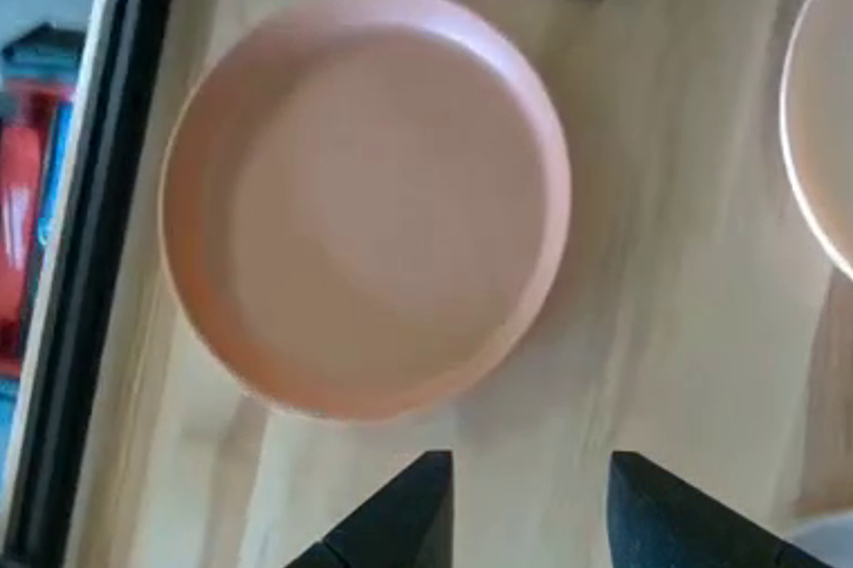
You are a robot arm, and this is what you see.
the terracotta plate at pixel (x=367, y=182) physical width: 18 cm
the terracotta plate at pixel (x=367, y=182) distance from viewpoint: 33 cm
